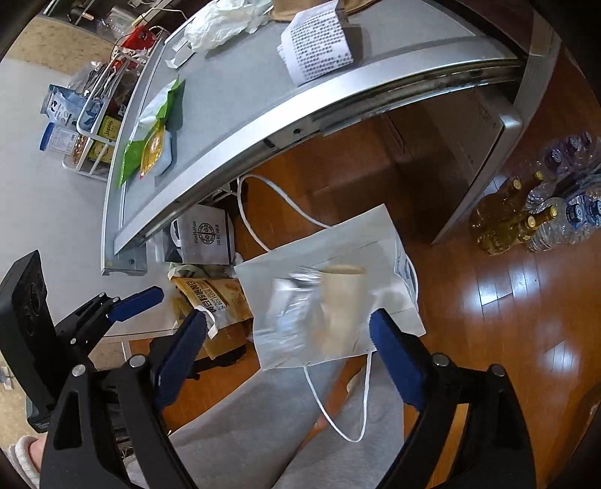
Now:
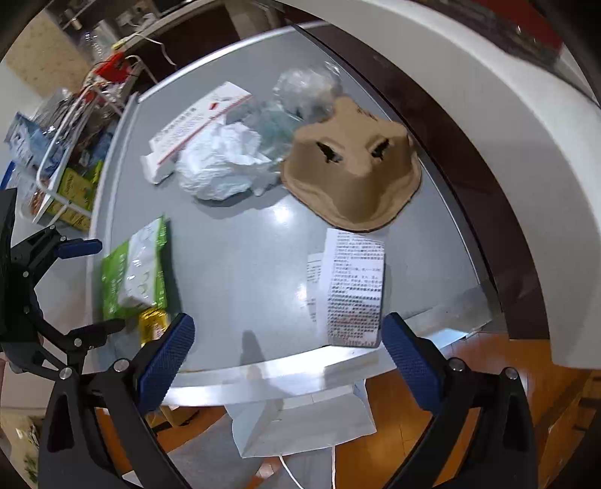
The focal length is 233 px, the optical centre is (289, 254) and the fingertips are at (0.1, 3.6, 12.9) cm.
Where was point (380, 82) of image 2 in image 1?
out of view
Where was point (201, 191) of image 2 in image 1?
[205, 39]
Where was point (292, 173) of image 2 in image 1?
[277, 10]
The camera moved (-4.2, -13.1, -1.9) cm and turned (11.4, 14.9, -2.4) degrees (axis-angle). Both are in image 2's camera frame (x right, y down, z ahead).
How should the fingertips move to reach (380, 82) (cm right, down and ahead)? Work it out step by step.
Same point in image 1: out of view, so can't triangulate
Estimated depth ≈ 15.1 cm
Right of the camera ≈ 8.0 cm
Down from the camera ≈ -15.1 cm
From the fingertips = (right, down, depth) − fingertips = (8.0, -15.1, 15.1) − (0.1, 3.6, 12.9) = (7.9, -18.7, 2.2) cm
Between the fingers? no
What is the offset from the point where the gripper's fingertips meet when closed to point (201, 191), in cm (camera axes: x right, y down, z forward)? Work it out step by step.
Same point in image 1: (205, 39)
Lens distortion: too large to triangulate
Estimated depth ≈ 17.2 cm
Right of the camera ≈ -7.1 cm
Down from the camera ≈ -5.0 cm
From the fingertips = (right, down, depth) − fingertips = (-7.1, -5.0, 17.2) − (0.1, 3.6, 12.9) = (-7.2, -8.6, 4.3) cm
Between the fingers? no
